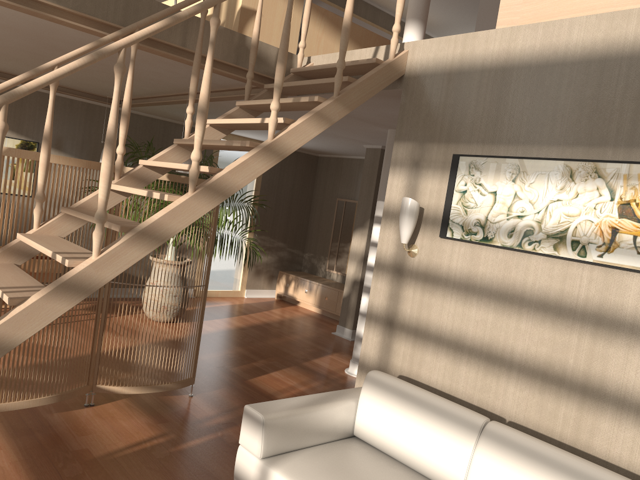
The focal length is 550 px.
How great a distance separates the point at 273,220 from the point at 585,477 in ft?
22.7

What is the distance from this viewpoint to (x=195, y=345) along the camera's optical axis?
13.7ft

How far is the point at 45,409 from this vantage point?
3.62 metres

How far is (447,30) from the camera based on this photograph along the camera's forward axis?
10.2 meters

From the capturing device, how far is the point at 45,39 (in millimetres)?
4048

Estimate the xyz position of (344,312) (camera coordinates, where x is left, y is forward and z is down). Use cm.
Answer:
(-31, 696, 91)

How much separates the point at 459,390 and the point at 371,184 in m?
3.99

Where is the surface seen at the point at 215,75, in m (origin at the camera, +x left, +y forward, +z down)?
(0.84, 4.43, -1.31)

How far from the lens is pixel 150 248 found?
8.44ft

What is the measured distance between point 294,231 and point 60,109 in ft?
12.8

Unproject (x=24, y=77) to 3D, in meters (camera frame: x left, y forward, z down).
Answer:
(1.58, 2.96, -0.87)

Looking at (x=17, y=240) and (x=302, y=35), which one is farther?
(x=302, y=35)

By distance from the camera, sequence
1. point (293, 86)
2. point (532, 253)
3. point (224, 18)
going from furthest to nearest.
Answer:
point (224, 18) → point (293, 86) → point (532, 253)

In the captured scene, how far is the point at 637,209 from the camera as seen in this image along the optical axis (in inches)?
97.3

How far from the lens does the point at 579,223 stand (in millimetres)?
2654

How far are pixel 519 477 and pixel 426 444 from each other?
0.46 m

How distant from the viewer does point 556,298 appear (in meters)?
2.72

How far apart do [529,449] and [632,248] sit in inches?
39.3

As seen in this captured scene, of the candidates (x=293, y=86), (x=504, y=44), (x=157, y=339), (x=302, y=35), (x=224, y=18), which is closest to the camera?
(x=504, y=44)

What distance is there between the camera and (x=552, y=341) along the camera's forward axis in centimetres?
272

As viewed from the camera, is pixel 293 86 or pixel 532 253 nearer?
pixel 532 253

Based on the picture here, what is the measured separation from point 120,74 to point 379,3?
7950 mm

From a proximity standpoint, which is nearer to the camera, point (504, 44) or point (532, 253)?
point (532, 253)
